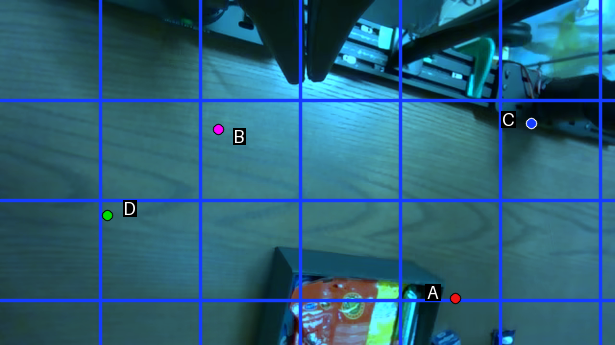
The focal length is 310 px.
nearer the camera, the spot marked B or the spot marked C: the spot marked B
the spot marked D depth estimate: 327 millimeters
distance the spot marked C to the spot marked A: 289 millimeters
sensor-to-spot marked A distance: 483 millimeters
